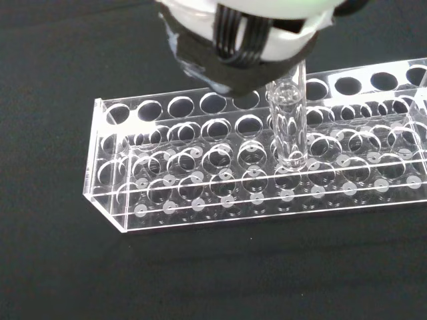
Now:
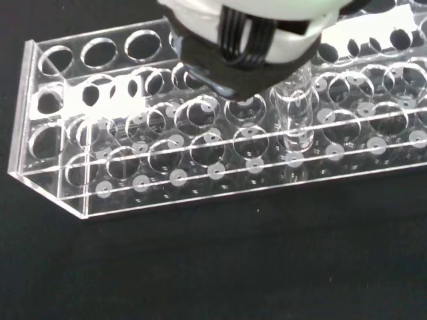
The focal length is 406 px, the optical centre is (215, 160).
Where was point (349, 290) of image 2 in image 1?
[324, 296]
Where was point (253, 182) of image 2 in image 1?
[256, 211]
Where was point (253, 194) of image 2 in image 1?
[254, 220]
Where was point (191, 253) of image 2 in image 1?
[205, 263]
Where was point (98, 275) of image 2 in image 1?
[133, 276]
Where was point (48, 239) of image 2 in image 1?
[95, 247]
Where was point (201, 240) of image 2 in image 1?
[213, 253]
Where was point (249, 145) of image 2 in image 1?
[253, 182]
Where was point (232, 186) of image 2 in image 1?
[239, 213]
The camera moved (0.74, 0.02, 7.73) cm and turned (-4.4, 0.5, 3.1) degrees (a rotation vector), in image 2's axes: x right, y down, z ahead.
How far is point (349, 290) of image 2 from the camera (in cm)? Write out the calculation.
Same point in image 1: (324, 296)
Lens distortion: small
Without the rotation = (324, 296) rotated by (4.4, -0.5, -3.1) degrees = (324, 256)
Shift in y = 256 - 290 = -34 px
Pixels from centre = 256 - 160 = 96 px
Depth = (focal length * move down - pixels from centre * move ahead) / shift = (406 * 0.02 - 96 * 7.73) / (-34) = (8.12 - 742.08) / (-34) = -733.96 / (-34) = 21.6 cm
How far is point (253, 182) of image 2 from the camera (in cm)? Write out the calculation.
Same point in image 1: (256, 211)
Lens distortion: small
Without the rotation = (256, 211) rotated by (4.4, -0.5, -3.1) degrees = (254, 177)
Shift in y = 177 - 182 = -5 px, too small to triangulate
Estimated depth ~ 24.7 cm
